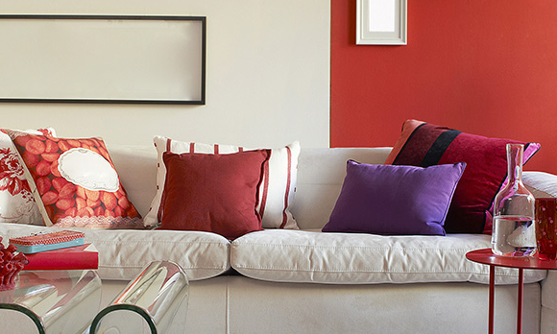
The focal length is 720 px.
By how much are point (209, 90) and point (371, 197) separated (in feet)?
4.50

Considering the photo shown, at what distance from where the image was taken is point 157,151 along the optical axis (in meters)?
3.16

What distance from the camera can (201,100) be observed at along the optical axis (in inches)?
148

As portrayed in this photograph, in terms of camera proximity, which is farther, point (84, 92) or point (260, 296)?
point (84, 92)

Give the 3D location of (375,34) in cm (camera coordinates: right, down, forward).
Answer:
(50, -69, 374)

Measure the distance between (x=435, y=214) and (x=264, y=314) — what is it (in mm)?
729

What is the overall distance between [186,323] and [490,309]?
3.48ft

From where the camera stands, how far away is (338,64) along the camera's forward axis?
3762 mm

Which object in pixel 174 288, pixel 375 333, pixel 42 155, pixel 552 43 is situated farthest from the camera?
pixel 552 43

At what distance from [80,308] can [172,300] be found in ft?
0.73

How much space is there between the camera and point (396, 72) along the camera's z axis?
3.76 meters

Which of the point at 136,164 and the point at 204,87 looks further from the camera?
the point at 204,87

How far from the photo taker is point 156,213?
292 cm

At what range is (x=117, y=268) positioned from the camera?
2412 millimetres

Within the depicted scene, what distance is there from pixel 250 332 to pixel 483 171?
1074 mm

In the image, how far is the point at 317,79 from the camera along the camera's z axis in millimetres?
3766

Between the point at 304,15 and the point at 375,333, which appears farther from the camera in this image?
the point at 304,15

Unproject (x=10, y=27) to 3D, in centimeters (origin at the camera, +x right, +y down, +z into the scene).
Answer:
(-139, -72, 376)

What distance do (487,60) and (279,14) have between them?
110 centimetres

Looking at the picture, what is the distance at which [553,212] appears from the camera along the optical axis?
1.70 metres

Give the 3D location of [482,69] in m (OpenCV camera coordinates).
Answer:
(1.06, -0.50, 3.74)

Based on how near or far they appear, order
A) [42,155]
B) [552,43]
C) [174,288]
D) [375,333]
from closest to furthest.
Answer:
[174,288], [375,333], [42,155], [552,43]

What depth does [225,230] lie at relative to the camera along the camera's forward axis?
2.70 meters
